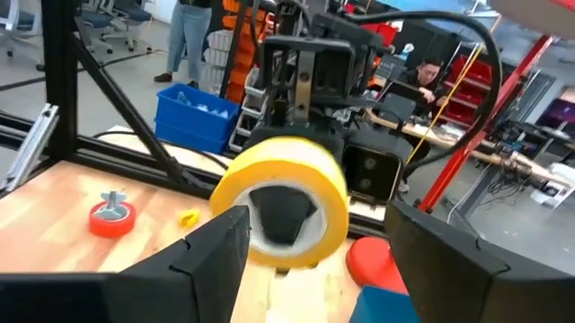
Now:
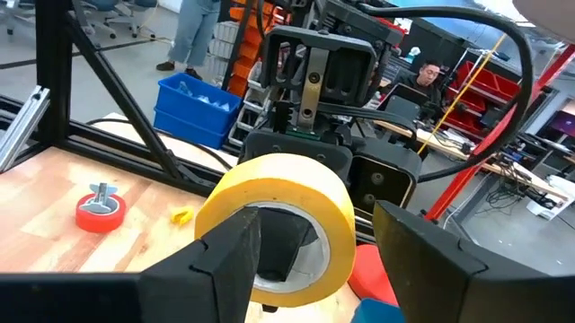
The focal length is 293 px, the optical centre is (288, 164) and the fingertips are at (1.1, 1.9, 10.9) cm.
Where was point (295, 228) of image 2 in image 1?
[296, 202]
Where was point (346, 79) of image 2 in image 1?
[333, 77]
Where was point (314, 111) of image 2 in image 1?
[307, 107]
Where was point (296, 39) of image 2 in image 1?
[288, 46]
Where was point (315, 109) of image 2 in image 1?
[308, 104]
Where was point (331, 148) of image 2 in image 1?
[324, 138]
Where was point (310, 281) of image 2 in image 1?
[311, 245]
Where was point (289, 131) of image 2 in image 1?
[287, 126]
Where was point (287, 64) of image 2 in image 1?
[281, 70]
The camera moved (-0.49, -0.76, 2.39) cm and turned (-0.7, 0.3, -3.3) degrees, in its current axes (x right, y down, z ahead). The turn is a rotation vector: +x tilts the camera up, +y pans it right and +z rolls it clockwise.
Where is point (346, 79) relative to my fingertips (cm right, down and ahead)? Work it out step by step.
In image 1: (333, 77)
Lens distortion: small
With the camera's turn undone = (333, 77) rotated by (0.7, -0.3, 3.3) degrees = (337, 76)
Parallax in x = 337 - 346 = -9 px, too small to triangulate
Depth by eye: about 15.7 cm
Right of the camera = (x - centre x) * depth / focal length = (346 - 288) * 15.7 / 293 = 3.1 cm
Down from the camera = (y - centre y) * depth / focal length = (79 - 164) * 15.7 / 293 = -4.6 cm
Offset = (right, down, depth) - fingertips = (3.1, -4.6, 15.7) - (1.1, 1.9, 10.9) = (2.0, -6.5, 4.8) cm
Is that point where the fingertips would close? no
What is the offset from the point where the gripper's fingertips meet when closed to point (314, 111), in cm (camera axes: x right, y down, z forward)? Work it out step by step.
In image 1: (307, 107)
Lens distortion: small
With the camera's turn undone = (307, 107) rotated by (0.7, -0.3, 3.3) degrees = (309, 104)
Parallax in y = 104 - 111 = -7 px, too small to triangulate
Depth by eye: about 16.0 cm
Right of the camera = (x - centre x) * depth / focal length = (314 - 288) * 16.0 / 293 = 1.4 cm
Down from the camera = (y - centre y) * depth / focal length = (111 - 164) * 16.0 / 293 = -2.9 cm
Offset = (right, down, depth) - fingertips = (1.4, -2.9, 16.0) - (1.1, 1.9, 10.9) = (0.3, -4.8, 5.1) cm
Is that point where the fingertips would close? no
